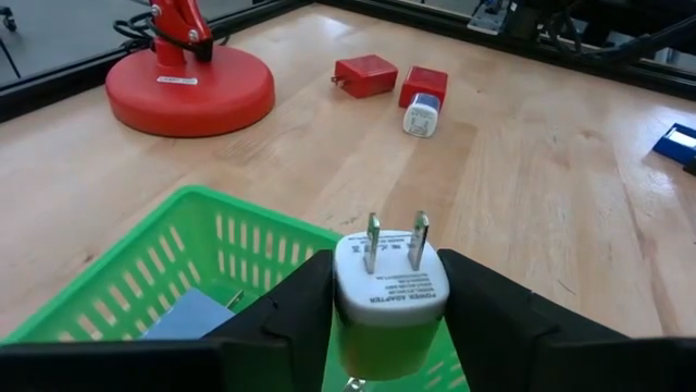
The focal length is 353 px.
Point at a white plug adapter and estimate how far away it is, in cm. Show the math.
Pixel: (388, 294)
Endpoints: (334, 305), (448, 293)
Size in the image = √((448 - 334)² + (305 - 293)²) = 115 px
True size ≈ 2.9 cm
Distance from the camera = focal length · true size / size in the image = 353 · 2.9 / 115 = 8.9 cm
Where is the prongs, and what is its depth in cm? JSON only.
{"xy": [372, 244], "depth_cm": 9.1}
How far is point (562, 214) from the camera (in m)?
0.28
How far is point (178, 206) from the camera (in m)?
0.16
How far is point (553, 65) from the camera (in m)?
0.54
